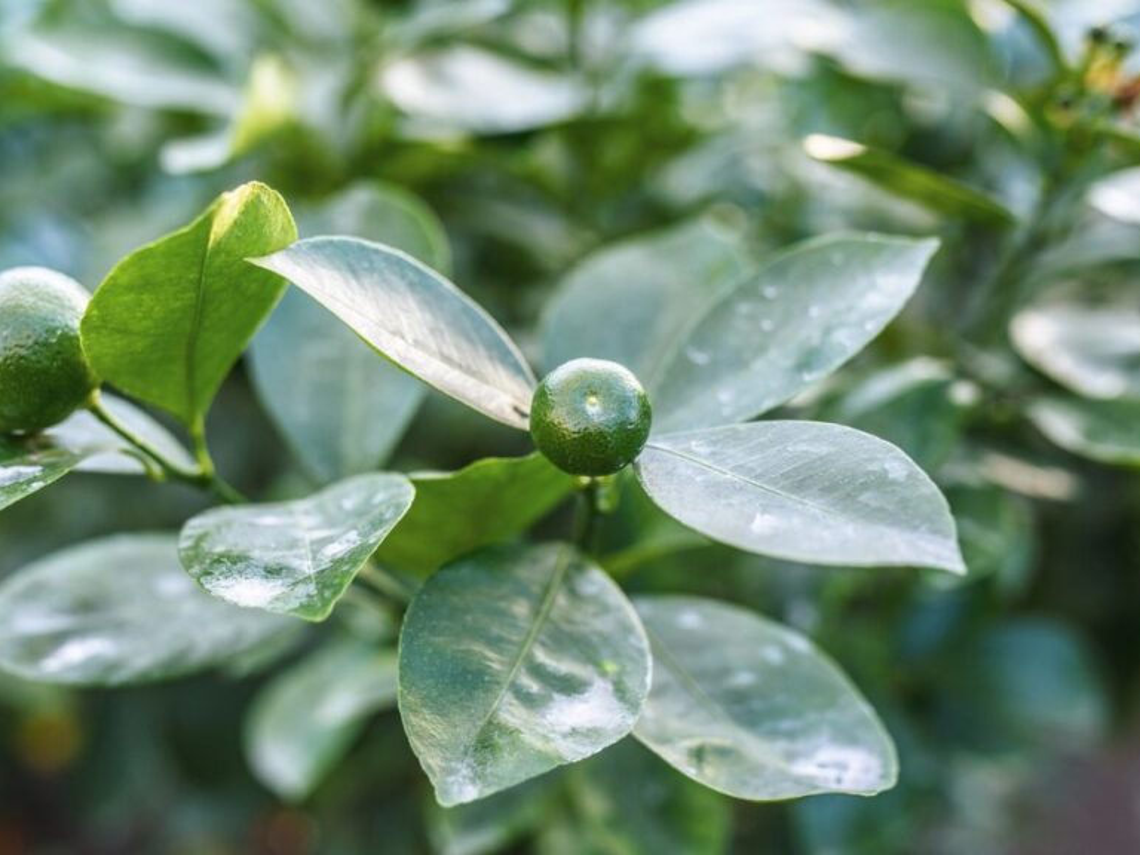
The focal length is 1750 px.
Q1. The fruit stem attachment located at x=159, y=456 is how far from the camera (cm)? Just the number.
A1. 29.5

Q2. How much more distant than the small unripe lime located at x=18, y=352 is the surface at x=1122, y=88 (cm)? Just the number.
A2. 8.4

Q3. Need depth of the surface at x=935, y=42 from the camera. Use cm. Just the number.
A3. 40.0

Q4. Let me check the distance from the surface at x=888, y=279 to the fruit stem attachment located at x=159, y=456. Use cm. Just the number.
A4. 12.5

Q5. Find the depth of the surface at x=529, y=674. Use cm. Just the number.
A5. 26.0

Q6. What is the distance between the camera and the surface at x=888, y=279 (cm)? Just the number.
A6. 28.8

